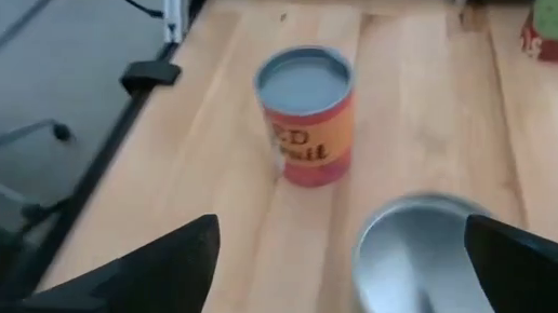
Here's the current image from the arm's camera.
In this wrist-cam shot, should you move up or down to point straight at the can at pixel 303,79?

Up

Is the can at pixel 303,79 leftward or rightward of the gripper?

Left

Is the gripper going to be short of the can at pixel 303,79 even after moving 30 cm in the direction it points?

No

